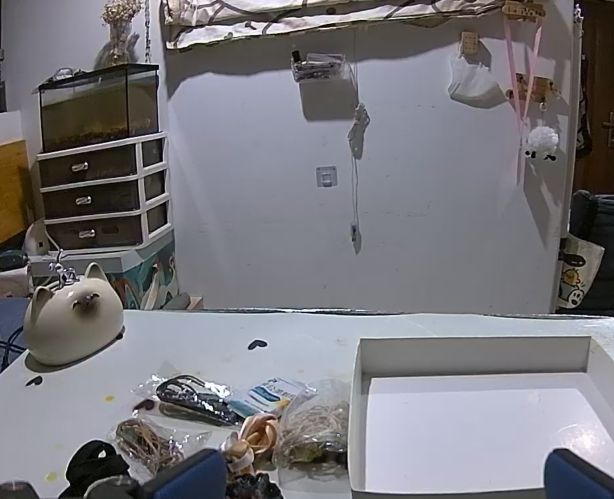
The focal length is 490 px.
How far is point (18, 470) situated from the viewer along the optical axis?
0.47 metres

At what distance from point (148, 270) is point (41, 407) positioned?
2.496 ft

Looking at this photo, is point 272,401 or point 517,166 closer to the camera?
point 272,401

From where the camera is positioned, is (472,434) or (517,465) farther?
(472,434)

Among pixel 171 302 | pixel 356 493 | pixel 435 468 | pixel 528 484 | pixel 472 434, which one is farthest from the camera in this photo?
pixel 171 302

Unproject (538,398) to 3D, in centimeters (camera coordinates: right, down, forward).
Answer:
(28.2, 17.8, 53.3)

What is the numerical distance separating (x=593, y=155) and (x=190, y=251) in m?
2.94

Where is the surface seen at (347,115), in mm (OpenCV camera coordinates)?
(100, -370, 1319)

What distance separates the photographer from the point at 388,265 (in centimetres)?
141.5

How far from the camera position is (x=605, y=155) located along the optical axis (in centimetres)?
305.0

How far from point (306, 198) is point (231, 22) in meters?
0.55

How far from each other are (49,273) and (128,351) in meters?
0.69

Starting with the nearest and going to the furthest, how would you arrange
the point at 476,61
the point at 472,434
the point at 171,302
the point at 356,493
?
the point at 356,493 < the point at 472,434 < the point at 476,61 < the point at 171,302

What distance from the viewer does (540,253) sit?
4.329ft

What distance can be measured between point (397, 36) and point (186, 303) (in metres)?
0.99

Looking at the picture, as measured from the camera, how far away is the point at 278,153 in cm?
138.7

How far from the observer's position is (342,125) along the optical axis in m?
1.33

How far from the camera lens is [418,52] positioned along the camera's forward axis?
48.31 inches

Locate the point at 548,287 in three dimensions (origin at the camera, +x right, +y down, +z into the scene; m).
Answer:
(0.717, 0.099, 1.346)

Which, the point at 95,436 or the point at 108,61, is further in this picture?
the point at 108,61

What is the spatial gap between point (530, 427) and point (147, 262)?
1106mm

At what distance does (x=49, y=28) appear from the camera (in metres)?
1.37

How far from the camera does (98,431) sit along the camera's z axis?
0.54 meters
